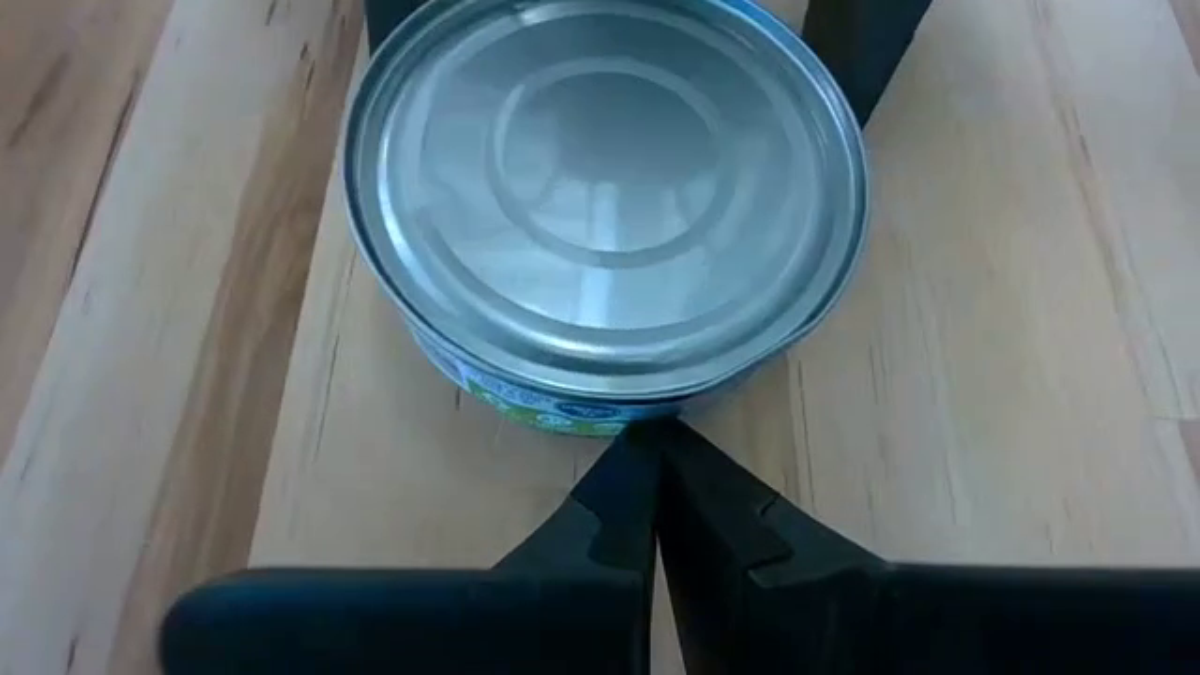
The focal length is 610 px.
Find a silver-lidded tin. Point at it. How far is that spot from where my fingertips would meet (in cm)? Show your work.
Where the fingertips would meet: pixel (660, 448), depth ≈ 11.0 cm
Silver-lidded tin: pixel (606, 167), depth ≈ 10.2 cm
Ahead = object depth − fingertip depth = 10.2 − 11.0 = -0.8 cm
Right of the fingertips ≈ -1.0 cm
Down from the fingertips ≈ -4.8 cm
Total distance = √(ahead² + right² + down²) = √((-0.8)² + (-1.0)² + (-4.8)²) = 5.0 cm
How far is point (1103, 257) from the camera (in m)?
0.148
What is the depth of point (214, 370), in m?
0.119
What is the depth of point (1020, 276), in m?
0.144
